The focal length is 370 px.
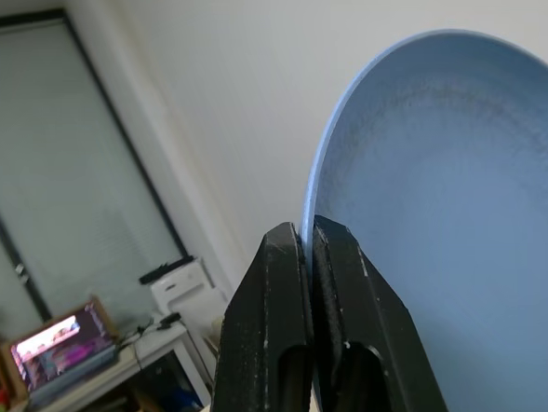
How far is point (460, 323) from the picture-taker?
129mm

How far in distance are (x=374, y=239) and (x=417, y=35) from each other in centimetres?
7.4

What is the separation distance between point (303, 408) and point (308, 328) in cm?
1.4

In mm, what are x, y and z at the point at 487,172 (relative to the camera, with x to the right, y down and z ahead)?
(92, -14, 160)

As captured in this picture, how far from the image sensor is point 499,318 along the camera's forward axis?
13.6 centimetres

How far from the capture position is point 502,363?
127mm

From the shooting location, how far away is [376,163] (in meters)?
0.132

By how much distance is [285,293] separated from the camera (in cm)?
6.7

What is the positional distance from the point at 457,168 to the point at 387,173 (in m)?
0.039

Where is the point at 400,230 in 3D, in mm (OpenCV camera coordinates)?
(45, 9, 132)

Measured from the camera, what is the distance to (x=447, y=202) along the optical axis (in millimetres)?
147

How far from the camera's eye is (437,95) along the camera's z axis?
0.493ft

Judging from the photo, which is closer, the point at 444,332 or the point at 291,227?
the point at 291,227

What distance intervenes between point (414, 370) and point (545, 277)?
0.128 meters

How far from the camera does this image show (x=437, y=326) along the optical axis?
4.89 inches

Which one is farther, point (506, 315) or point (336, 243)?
point (506, 315)

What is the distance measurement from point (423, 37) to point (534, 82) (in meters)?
0.067

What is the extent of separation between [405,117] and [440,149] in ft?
0.073

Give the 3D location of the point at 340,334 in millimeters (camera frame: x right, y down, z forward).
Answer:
(11, 22, 62)

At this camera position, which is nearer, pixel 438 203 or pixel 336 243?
pixel 336 243

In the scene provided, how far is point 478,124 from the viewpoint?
6.33 inches
